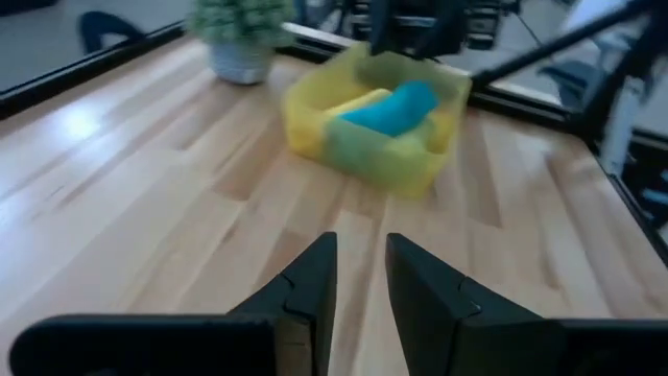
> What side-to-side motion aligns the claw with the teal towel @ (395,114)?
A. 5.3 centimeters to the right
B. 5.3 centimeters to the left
A
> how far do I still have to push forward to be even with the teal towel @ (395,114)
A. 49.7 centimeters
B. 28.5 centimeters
B
